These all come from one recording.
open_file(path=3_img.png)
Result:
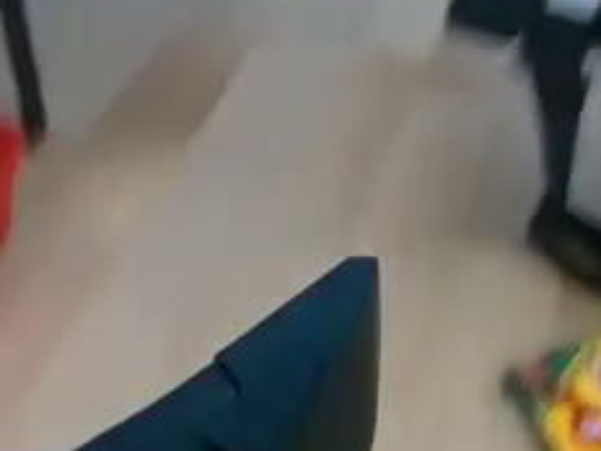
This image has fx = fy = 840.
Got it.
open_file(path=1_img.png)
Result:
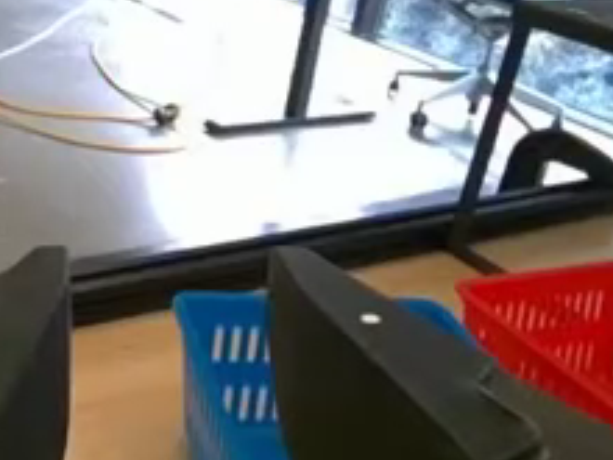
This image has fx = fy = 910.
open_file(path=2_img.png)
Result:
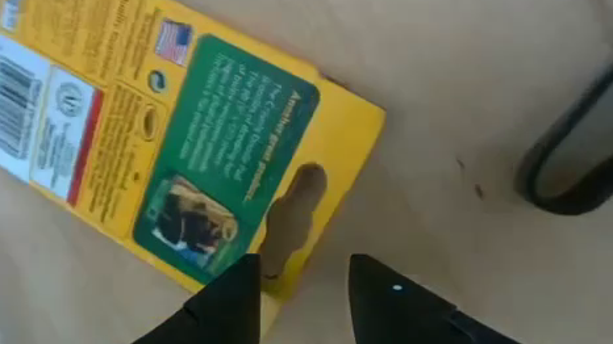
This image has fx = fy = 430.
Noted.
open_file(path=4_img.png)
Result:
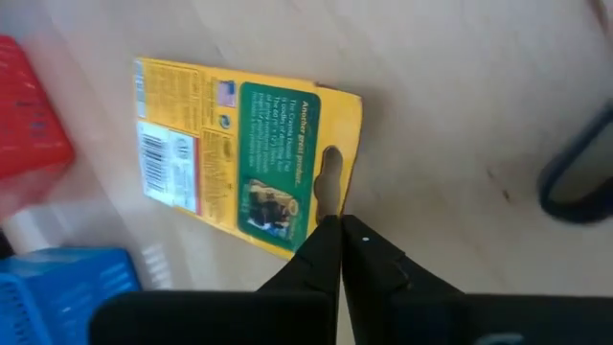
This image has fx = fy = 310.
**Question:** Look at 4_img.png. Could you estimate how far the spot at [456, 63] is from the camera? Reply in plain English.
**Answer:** That's 9 centimeters.

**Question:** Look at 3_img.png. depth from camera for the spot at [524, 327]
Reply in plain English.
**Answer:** Somewhere near 36 centimeters.

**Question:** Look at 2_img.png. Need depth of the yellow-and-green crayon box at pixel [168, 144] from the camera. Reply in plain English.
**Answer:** Maybe 12 centimeters.

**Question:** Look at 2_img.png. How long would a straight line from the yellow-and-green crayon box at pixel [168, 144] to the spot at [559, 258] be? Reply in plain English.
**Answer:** approx 10 centimeters

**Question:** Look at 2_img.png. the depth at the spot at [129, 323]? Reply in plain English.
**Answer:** Looks like 14 centimeters.

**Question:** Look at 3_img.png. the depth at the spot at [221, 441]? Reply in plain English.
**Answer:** Approximately 6 centimeters.

